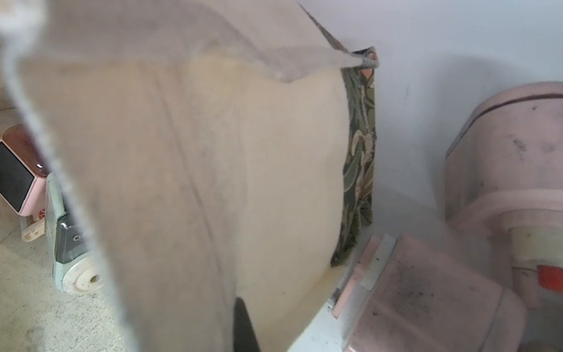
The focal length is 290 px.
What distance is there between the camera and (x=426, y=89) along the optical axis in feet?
0.939

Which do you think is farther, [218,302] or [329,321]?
[329,321]

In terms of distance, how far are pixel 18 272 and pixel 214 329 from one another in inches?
11.29

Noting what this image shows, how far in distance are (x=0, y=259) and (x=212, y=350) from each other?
0.304 m

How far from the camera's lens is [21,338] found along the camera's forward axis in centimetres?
21.9

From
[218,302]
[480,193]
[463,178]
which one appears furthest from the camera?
[463,178]

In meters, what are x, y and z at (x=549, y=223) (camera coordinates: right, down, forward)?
(0.123, 0.019, 0.169)

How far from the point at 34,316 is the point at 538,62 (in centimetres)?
46.8

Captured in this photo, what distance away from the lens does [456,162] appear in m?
0.229

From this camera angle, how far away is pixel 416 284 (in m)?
0.185

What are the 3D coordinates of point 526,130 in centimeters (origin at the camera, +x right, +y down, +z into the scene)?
(12.0, -2.3, 17.4)

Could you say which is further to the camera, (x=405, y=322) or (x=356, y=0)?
(x=356, y=0)

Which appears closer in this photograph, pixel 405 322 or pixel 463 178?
pixel 405 322

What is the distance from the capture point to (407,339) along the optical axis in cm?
17.6

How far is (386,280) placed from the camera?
0.188m

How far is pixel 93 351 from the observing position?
219 mm

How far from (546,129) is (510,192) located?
3.3 centimetres

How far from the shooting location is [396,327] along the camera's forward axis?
0.179 metres

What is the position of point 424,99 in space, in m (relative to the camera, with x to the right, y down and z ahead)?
(0.121, -0.064, 0.283)

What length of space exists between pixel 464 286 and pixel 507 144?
0.073 meters

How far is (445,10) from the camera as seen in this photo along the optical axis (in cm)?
31.3

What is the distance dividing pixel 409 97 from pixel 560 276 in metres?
0.159

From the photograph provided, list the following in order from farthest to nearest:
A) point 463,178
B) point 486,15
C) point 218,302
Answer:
1. point 486,15
2. point 463,178
3. point 218,302
